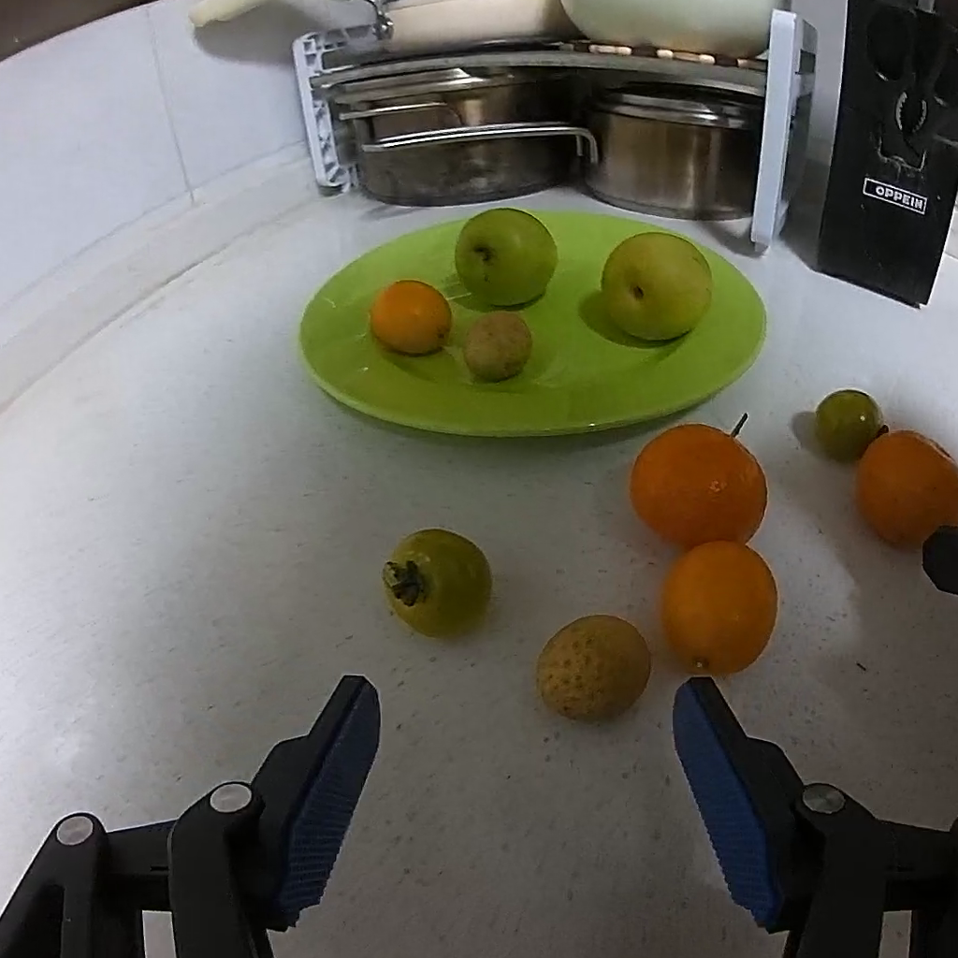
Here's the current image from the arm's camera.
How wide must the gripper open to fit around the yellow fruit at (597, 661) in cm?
2.8 centimeters
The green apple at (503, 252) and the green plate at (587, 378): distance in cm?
7.6 centimeters
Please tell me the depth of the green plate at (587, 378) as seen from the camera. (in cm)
23.0 centimeters
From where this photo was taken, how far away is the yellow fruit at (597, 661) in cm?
13.3 centimeters
